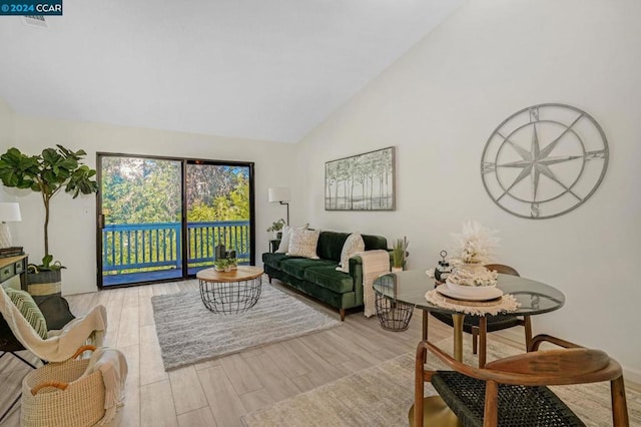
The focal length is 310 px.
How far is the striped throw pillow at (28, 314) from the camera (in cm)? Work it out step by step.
Edges: (8, 286), (47, 337)
Actual size ≈ 41.4 cm
Size in the image = √((47 − 8)² + (337 − 286)²) = 64 px
Distance = focal length × actual size / size in the image = 310 × 41.4 / 64 = 200.5 cm
